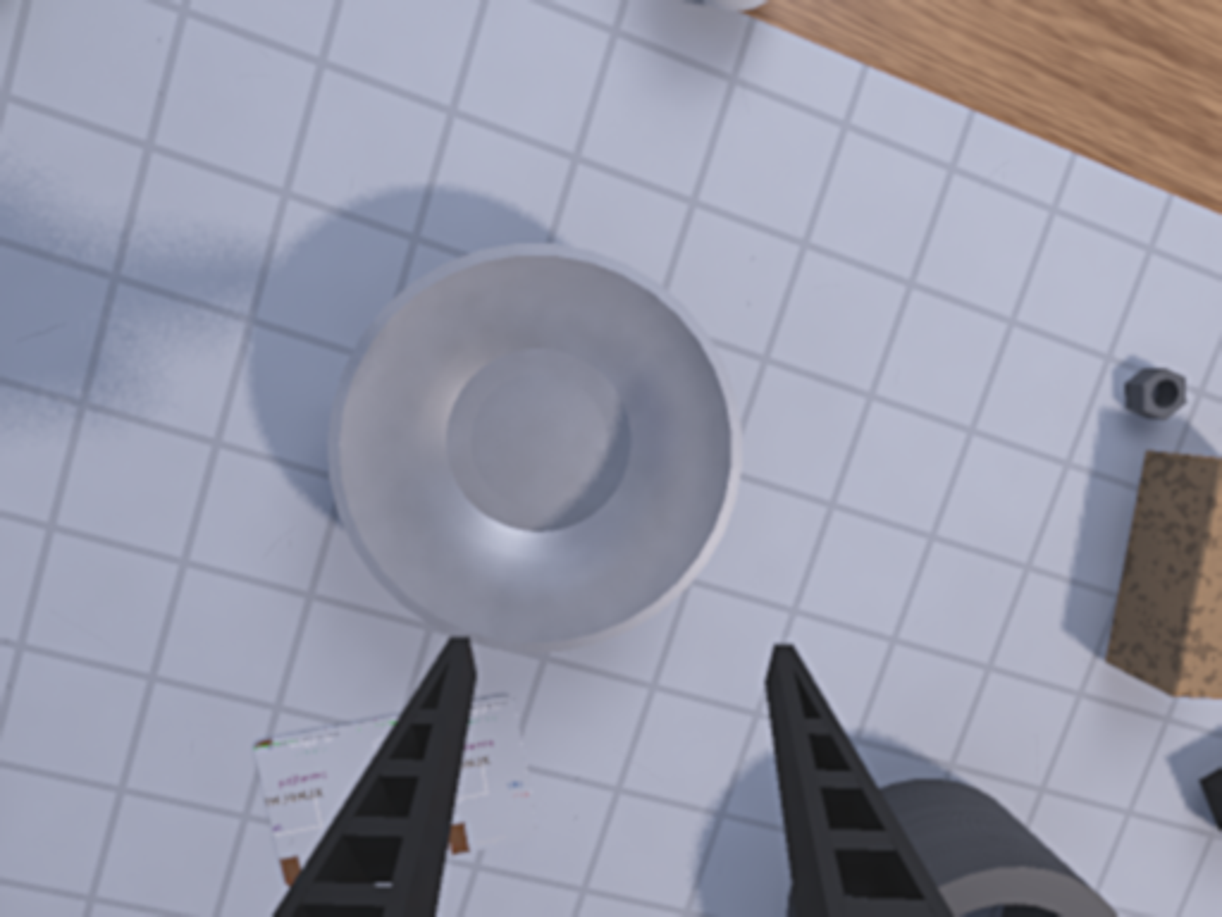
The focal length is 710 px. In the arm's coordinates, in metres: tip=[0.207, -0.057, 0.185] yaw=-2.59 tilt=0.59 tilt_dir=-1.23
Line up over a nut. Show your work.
Nut: pixel (1165, 392)
Spot straight below the gripper: (572, 506)
Gap right in the image ~ 0.210 m
Gap up in the image ~ 0.040 m
Image right, in the arm's axes = (cos(yaw), sin(yaw)) = (cos(-2.59), sin(-2.59)) = (-0.852, -0.524)
Image up, in the arm's axes = (-sin(yaw), cos(yaw)) = (0.524, -0.852)
Move = gap right * image right + gap up * image up = 0.210 * (-0.852, -0.524) + 0.040 * (0.524, -0.852) = (-0.158, -0.144) m
Goal = tip + move = (0.207, -0.057) + (-0.158, -0.144) = (0.049, -0.201) m
Length of the move = sqrt((-0.158)**2 + (-0.144)**2) = 0.214 m
Lined up before the move (within 0.02 m)? 0.214 >= 0.02, so no
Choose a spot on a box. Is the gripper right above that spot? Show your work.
Box: pixel (1173, 579)
Spot straight below the gripper: (572, 506)
Gap right in the image ~ 0.203 m
Gap up in the image ~ -0.023 m
Image right, in the arm's axes = (cos(yaw), sin(yaw)) = (cos(-2.59), sin(-2.59)) = (-0.852, -0.524)
Image up, in the arm's axes = (-sin(yaw), cos(yaw)) = (0.524, -0.852)
Move = gap right * image right + gap up * image up = 0.203 * (-0.852, -0.524) + (-0.023) * (0.524, -0.852) = (-0.185, -0.087) m
Goal = tip + move = (0.207, -0.057) + (-0.185, -0.087) = (0.022, -0.144) m
Length of the move = sqrt((-0.185)**2 + (-0.087)**2) = 0.204 m
Lined up (within 0.02 m)? 0.204 >= 0.02, so no
